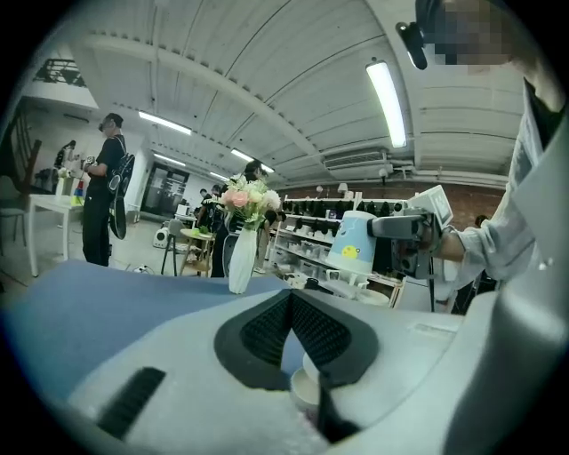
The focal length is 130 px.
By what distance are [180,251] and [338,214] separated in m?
2.692

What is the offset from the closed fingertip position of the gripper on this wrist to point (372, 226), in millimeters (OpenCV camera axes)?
(95, -51, 40)

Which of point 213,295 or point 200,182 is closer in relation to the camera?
point 213,295

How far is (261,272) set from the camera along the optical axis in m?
2.870

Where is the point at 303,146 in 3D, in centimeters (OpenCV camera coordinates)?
(29.5, -158.1, 248.6)

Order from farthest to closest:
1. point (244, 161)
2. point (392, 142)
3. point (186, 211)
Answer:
point (244, 161), point (186, 211), point (392, 142)

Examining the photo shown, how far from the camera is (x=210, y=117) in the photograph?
2.122 m

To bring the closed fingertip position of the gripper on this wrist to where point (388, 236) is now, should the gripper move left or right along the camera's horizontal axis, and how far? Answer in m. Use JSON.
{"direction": "right", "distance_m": 0.111}

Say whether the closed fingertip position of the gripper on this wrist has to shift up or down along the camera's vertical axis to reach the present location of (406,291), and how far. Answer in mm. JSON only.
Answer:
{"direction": "down", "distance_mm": 934}

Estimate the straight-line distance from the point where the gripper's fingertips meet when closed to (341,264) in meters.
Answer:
0.075

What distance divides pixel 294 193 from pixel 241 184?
4.254 meters

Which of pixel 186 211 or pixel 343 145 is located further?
pixel 186 211

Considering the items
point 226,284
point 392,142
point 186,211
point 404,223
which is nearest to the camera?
point 404,223

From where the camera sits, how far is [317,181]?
3.877 m

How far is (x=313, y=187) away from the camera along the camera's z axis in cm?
400.6

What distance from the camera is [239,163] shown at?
165.77 inches

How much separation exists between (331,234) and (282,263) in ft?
4.817

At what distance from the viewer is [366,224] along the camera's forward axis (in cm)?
15.8

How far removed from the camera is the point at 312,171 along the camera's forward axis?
388.5 centimetres

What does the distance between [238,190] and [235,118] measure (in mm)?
2879

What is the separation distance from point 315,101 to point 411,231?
2.318 m

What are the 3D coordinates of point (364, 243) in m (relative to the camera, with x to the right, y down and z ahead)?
(0.095, 0.025, 0.155)

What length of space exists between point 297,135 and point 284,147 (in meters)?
0.747

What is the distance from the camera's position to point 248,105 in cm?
162.8

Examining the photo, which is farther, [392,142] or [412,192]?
[412,192]

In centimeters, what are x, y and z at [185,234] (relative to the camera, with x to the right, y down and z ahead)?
(-122.6, 11.9, 135.8)

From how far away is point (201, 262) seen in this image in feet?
5.583
